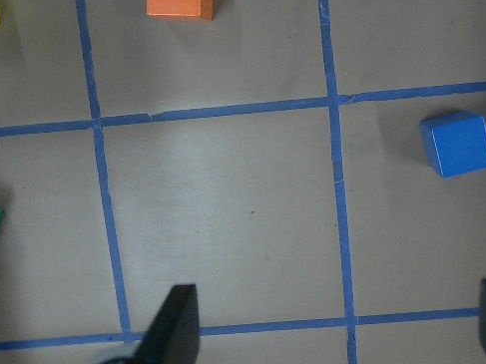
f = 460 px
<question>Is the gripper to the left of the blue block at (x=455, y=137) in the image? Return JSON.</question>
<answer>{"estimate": true}</answer>
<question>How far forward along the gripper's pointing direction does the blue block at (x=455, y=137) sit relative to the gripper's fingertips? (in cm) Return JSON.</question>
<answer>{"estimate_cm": 26.5}</answer>
